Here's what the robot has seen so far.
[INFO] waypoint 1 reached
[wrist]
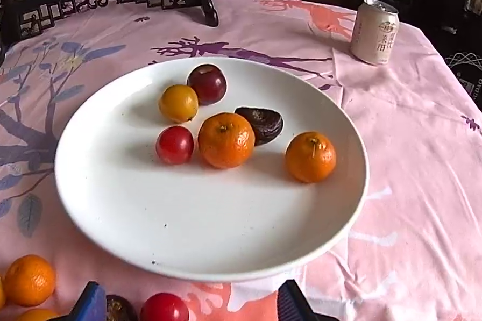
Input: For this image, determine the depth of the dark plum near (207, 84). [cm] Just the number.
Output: 30.2
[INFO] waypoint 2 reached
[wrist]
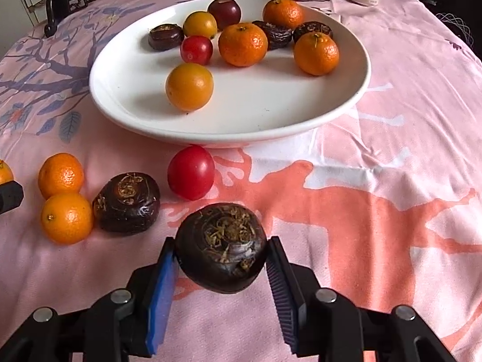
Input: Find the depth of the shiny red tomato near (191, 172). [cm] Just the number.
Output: 15.7
